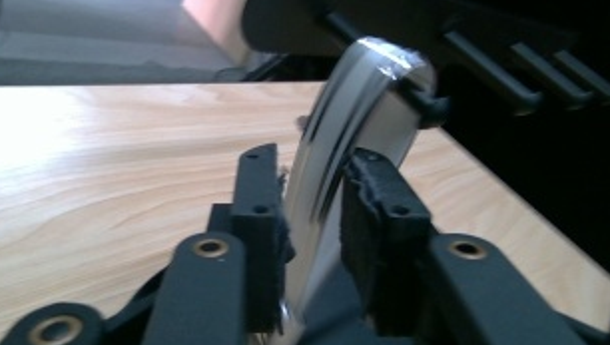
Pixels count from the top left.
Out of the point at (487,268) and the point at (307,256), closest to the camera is the point at (487,268).
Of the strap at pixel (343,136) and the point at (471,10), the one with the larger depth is the point at (471,10).
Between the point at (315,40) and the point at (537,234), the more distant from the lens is the point at (537,234).
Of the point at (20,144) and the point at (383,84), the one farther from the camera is the point at (20,144).
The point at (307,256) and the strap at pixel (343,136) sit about 3.0 cm from each other.
